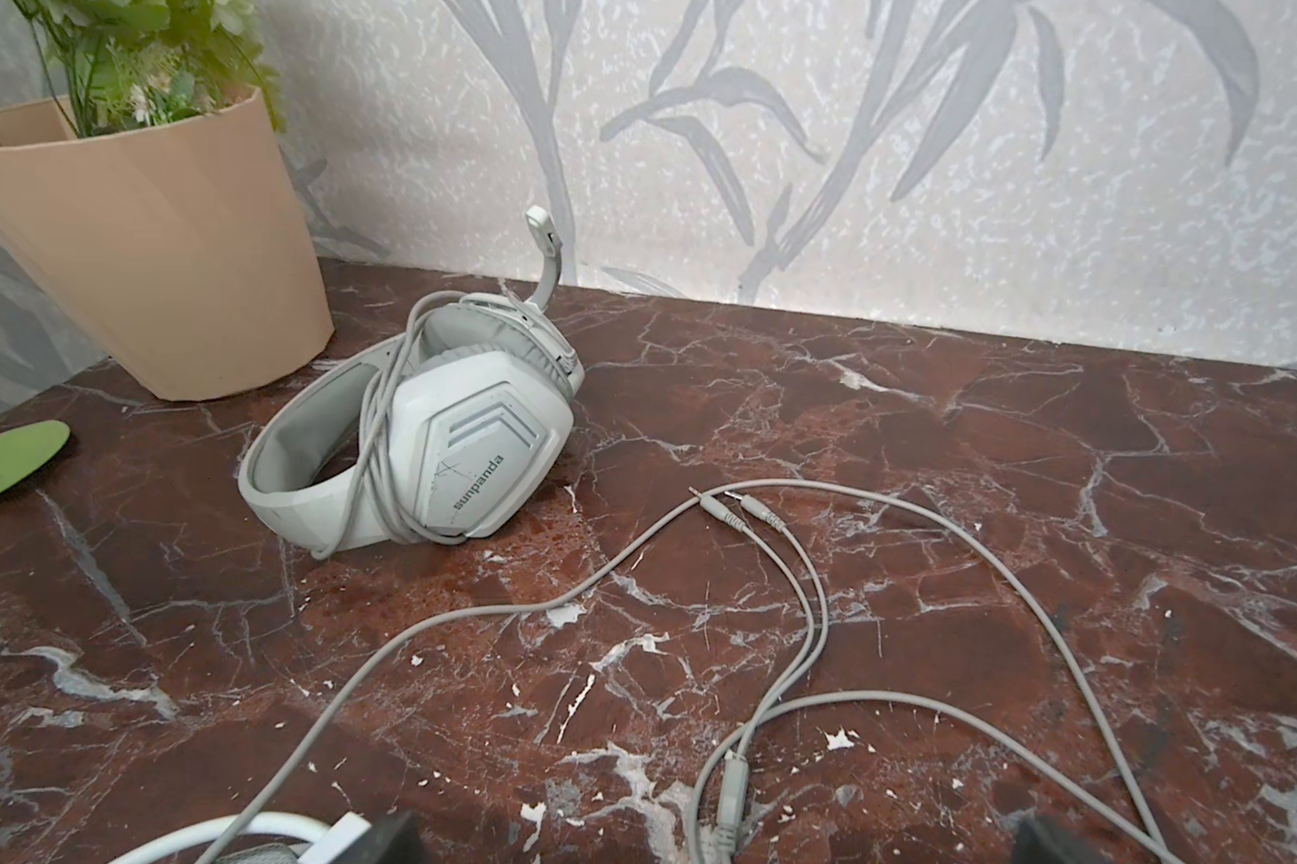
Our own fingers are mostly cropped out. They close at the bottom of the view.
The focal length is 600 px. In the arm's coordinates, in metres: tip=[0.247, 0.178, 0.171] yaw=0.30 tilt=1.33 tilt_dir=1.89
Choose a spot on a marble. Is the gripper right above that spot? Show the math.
Marble: pixel (1294, 554)
Spot straight below the gripper: below the picture
Gap right in the picture: about 0.330 m
Gap up in the picture: about 0.200 m
Picture right, in the arm's axes = (cos(yaw), sin(yaw)) = (cos(0.30), sin(0.30)) = (0.955, 0.296)
Picture up, in the arm's axes = (-sin(yaw), cos(yaw)) = (-0.296, 0.955)
Move = gap right * picture right + gap up * picture up = 0.330 * (0.955, 0.296) + 0.200 * (-0.296, 0.955) = (0.256, 0.289) m
Target = tip + move = (0.247, 0.178) + (0.256, 0.289) = (0.503, 0.467) m
Length of the move = sqrt(0.256^2 + 0.289^2) = 0.386 m
Lined up (within 0.02 m)? 0.386 >= 0.02, so no
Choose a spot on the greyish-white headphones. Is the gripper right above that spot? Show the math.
Greyish-white headphones: pixel (455, 396)
Spot straight below the gripper: below the picture
Gap right in the picture: about -0.135 m
Gap up in the picture: about 0.241 m
Picture right, in the arm's axes = (cos(yaw), sin(yaw)) = (cos(0.30), sin(0.30)) = (0.955, 0.296)
Picture up, in the arm's axes = (-sin(yaw), cos(yaw)) = (-0.296, 0.955)
Move = gap right * picture right + gap up * picture up = -0.135 * (0.955, 0.296) + 0.241 * (-0.296, 0.955) = (-0.200, 0.190) m
Target = tip + move = (0.247, 0.178) + (-0.200, 0.190) = (0.047, 0.368) m
Length of the move = sqrt((-0.200)^2 + 0.190^2) = 0.276 m
Lined up (within 0.02 m)? 0.276 >= 0.02, so no
